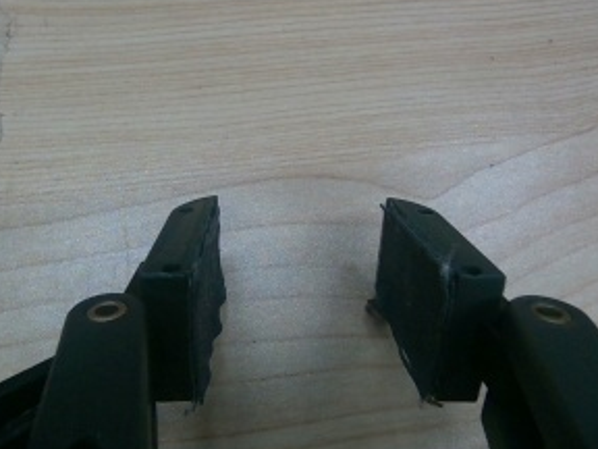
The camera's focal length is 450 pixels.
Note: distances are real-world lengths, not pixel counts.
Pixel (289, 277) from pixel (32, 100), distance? My estimate is 9.7 cm.
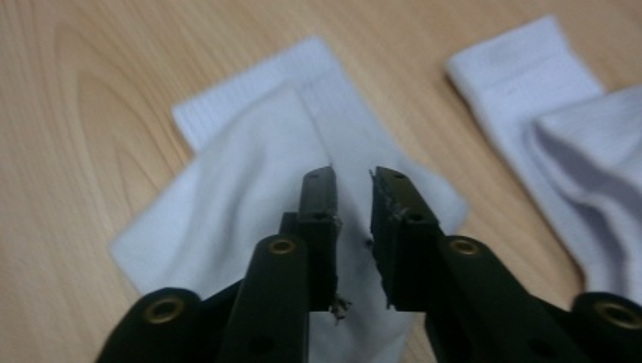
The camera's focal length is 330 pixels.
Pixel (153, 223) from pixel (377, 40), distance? My estimate is 12.8 cm.
